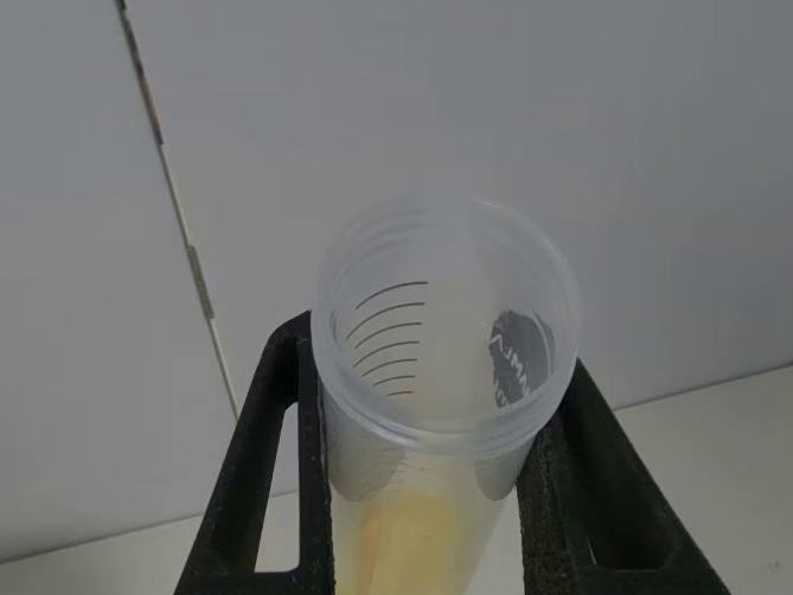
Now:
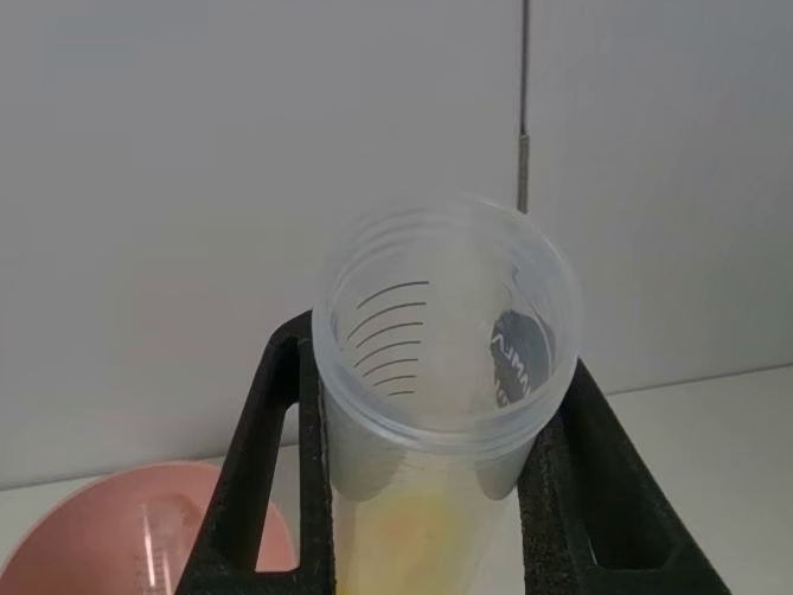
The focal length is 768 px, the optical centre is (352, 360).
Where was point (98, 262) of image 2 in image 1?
out of view
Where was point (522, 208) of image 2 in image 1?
[209, 316]
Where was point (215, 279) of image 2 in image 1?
out of view
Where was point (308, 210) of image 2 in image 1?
out of view
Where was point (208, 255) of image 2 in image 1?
out of view
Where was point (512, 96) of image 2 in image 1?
[168, 218]
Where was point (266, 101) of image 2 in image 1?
out of view
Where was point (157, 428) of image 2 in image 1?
out of view
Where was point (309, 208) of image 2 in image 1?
out of view
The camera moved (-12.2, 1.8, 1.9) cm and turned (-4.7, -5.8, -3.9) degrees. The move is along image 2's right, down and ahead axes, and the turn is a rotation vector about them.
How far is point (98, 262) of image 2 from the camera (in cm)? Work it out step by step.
Match in image 1: out of view, so can't triangulate
Depth ≈ 40.0 cm
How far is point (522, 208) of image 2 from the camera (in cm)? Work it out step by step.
Match in image 1: (209, 316)
Lens distortion: small
Without the rotation = (209, 316) rotated by (4.7, 5.8, 3.9) degrees = (293, 246)
Shift in x = 293 - 522 = -229 px
Pixels from centre = 293 - 352 = -59 px
Depth = (focal length · move right - pixels from centre · move ahead) / shift = (768 · (-12.2) - (-59) · 1.9) / (-229) = (-9369.6 - (-112.1)) / (-229) = -9257.5 / (-229) = 40.4 cm
